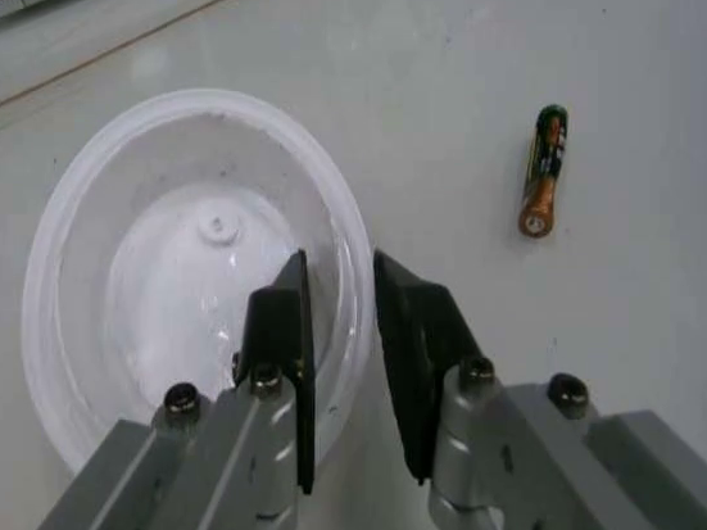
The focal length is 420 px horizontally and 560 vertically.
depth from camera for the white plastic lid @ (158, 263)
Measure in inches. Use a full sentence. From the viewpoint of this photo, the white plastic lid @ (158, 263) is 6.3 inches away.
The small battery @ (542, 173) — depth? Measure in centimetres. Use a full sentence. The distance from the camera to the small battery @ (542, 173) is 13.1 centimetres.
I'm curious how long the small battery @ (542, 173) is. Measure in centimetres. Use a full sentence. Measured along its longest side, the small battery @ (542, 173) is about 4.1 centimetres.
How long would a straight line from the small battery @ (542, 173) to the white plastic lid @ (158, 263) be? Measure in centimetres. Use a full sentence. Taking depth into account, the small battery @ (542, 173) and the white plastic lid @ (158, 263) are 13.6 centimetres apart.
